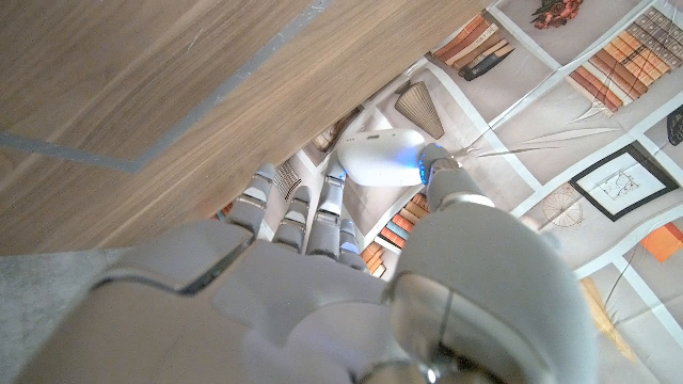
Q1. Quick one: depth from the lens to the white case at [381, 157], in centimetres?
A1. 14.3 cm.

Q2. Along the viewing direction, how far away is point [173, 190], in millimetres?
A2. 438 mm.

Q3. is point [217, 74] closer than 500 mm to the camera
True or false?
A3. True.

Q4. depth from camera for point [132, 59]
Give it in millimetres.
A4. 240 mm.

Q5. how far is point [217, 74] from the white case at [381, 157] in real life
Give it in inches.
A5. 10.7 in.

